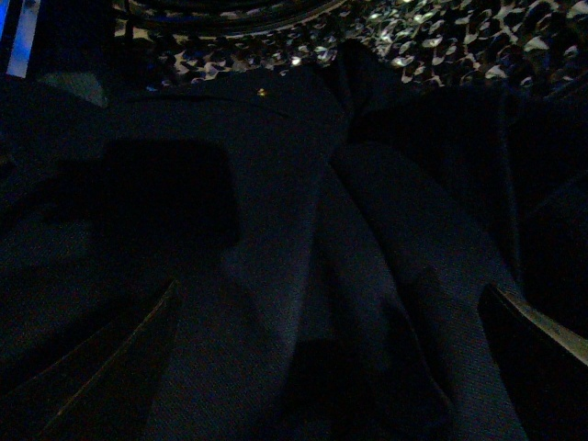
(1) Lateral offset, tool tip to the drum near (x=413, y=36)? Roughly is fine.
Solution: Right 5 in.
(2) by how far is the drum near (x=413, y=36) above or below the gripper axis in the wrist cam image
Roughly is fine.
Solution: Up 2 in.
(3) How far forward must the end effector still travel before its fingertips draw level with the drum near (x=413, y=36)? Roughly is fine.
Solution: 14 in.
